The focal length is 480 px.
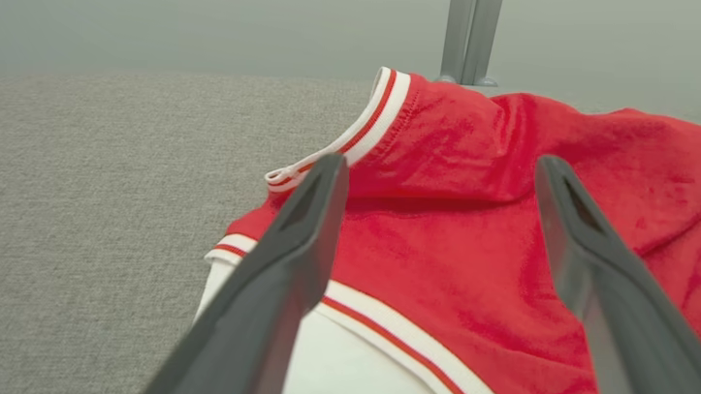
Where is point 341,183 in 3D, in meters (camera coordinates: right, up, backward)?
(-0.001, 0.003, -0.097)

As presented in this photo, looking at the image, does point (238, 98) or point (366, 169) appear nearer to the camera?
point (366, 169)

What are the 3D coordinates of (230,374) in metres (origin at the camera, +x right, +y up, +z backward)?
(-0.015, -0.023, -0.066)

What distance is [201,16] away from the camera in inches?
26.19

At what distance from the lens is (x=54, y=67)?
0.717m

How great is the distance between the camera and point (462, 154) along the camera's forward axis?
24.1 cm

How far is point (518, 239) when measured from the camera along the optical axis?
0.239 m

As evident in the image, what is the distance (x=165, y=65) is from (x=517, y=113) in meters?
0.594

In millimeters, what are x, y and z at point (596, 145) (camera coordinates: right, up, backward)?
(137, 28, -244)

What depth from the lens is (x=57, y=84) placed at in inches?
15.29

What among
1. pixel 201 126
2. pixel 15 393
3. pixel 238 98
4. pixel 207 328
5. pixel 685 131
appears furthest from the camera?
pixel 238 98

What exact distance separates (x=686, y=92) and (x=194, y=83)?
30.15 inches

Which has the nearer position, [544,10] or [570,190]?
[570,190]

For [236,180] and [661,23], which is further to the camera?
[661,23]

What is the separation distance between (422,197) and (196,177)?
0.425ft

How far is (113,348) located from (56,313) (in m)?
0.033

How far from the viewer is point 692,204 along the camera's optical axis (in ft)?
0.719

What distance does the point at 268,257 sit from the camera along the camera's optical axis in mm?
78

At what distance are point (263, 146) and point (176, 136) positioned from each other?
0.185ft

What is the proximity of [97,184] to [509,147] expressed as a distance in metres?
0.229

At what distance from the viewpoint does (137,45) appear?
694 millimetres

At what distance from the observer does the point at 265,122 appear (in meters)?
0.336

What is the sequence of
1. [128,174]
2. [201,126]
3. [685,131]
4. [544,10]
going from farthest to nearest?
[544,10]
[201,126]
[128,174]
[685,131]
